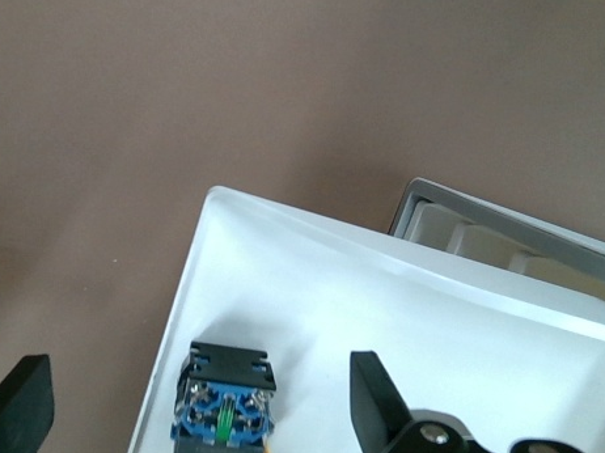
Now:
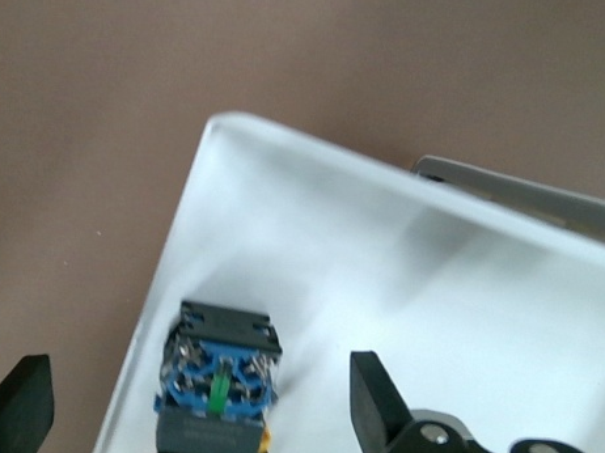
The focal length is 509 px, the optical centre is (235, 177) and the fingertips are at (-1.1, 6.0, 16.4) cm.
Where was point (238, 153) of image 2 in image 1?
[236, 220]
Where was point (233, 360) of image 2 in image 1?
[235, 396]
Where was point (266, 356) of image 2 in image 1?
[263, 392]
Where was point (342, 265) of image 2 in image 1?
[329, 306]
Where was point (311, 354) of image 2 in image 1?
[304, 380]
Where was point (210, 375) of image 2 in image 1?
[216, 409]
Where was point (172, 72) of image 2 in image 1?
[176, 108]
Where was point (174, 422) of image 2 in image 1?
[188, 449]
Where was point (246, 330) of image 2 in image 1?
[246, 369]
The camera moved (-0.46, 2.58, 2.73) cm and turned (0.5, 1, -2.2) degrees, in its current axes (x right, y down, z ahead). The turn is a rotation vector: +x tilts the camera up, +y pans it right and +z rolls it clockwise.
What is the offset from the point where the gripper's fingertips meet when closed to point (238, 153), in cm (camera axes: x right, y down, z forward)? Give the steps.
Same point in image 1: (236, 220)
Lens distortion: small
Corrected for the turn = (236, 220) rotated by (-0.5, -1, 2.2) degrees = (225, 224)
Disparity in y = 224 - 153 = 71 px
Pixels from centre = 224 - 177 = 47 px
Depth = (focal length × move down - pixels from centre × move ahead) / disparity = (509 × 2.58 - 47 × 2.73) / 71 = (1313.22 - 128.31) / 71 = 1184.91 / 71 = 16.7 cm
Right of the camera = (x - centre x) × depth / focal length = (238 - 235) × 16.7 / 509 = 0.1 cm
Down from the camera = (y - centre y) × depth / focal length = (153 - 177) × 16.7 / 509 = -0.8 cm
From the fingertips = (right, down, depth) - fingertips = (0.1, -0.8, 16.7) - (-1.1, 6.0, 16.4) = (1.2, -6.8, 0.3) cm
Between the fingers? no
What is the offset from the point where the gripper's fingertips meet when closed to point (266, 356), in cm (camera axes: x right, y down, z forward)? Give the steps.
Same point in image 1: (263, 392)
Lens distortion: small
Corrected for the turn = (263, 392) rotated by (-0.5, -1, 2.2) degrees = (246, 398)
Disparity in y = 398 - 356 = 42 px
Pixels from centre = 398 - 177 = 221 px
Depth = (focal length × move down - pixels from centre × move ahead) / disparity = (509 × 2.58 - 221 × 2.73) / 42 = (1313.22 - 603.33) / 42 = 709.89 / 42 = 16.9 cm
Right of the camera = (x - centre x) × depth / focal length = (266 - 235) × 16.9 / 509 = 1.0 cm
Down from the camera = (y - centre y) × depth / focal length = (356 - 177) × 16.9 / 509 = 5.9 cm
From the fingertips = (right, down, depth) - fingertips = (1.0, 5.9, 16.9) - (-1.1, 6.0, 16.4) = (2.1, -0.1, 0.5) cm
Between the fingers? maybe
